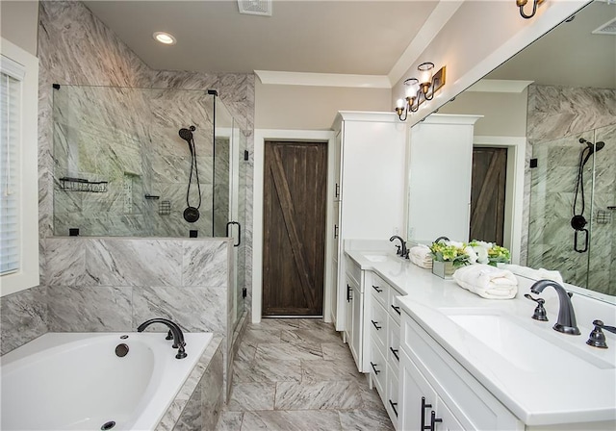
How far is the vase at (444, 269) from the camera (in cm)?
181.6
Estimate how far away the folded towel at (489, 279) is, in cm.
140.9
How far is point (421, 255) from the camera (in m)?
2.216
